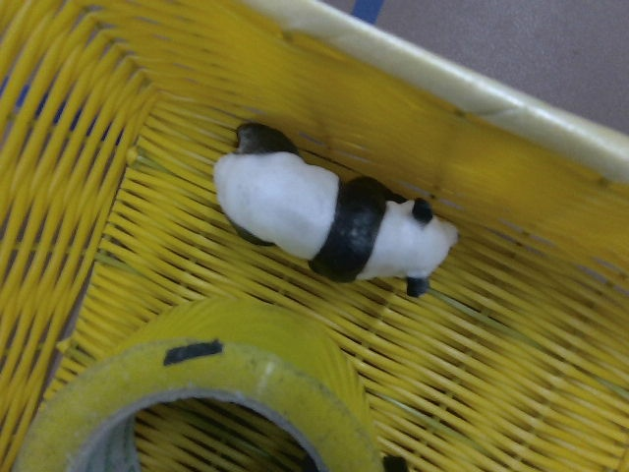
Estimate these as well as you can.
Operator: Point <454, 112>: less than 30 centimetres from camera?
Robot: yes
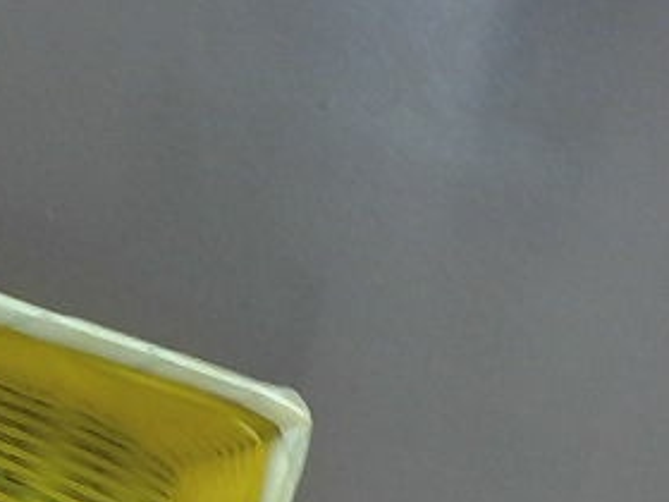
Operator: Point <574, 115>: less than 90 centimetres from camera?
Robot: yes
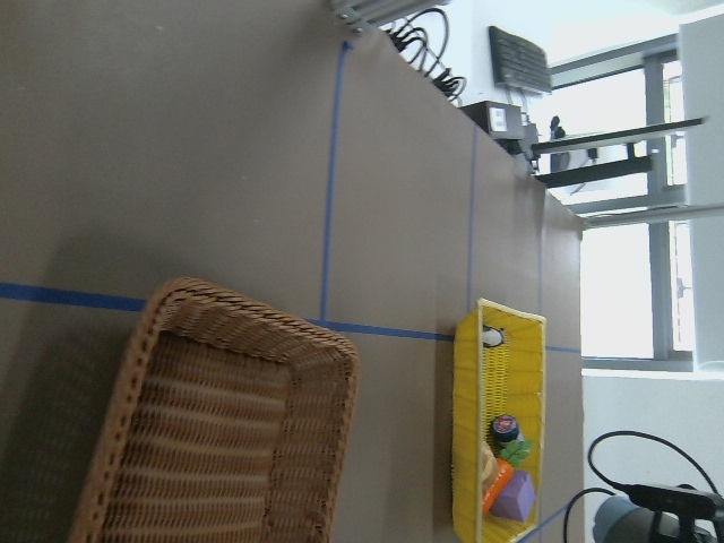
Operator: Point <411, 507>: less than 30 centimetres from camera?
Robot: no
